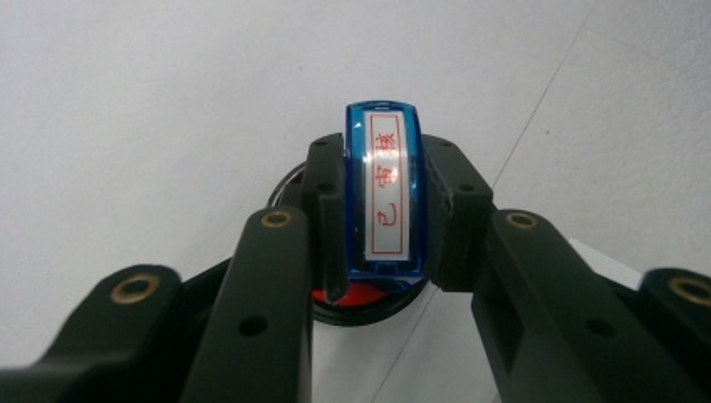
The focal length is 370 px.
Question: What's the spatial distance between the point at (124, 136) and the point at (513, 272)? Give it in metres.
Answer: 0.173 metres

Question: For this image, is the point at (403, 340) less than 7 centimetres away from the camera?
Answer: No

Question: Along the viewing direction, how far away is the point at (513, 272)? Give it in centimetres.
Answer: 6.5 centimetres

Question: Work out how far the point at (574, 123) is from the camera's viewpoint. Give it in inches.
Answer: 6.5 inches

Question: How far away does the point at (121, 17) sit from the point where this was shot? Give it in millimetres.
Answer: 187 millimetres

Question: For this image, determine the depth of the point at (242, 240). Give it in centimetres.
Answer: 7.1 centimetres

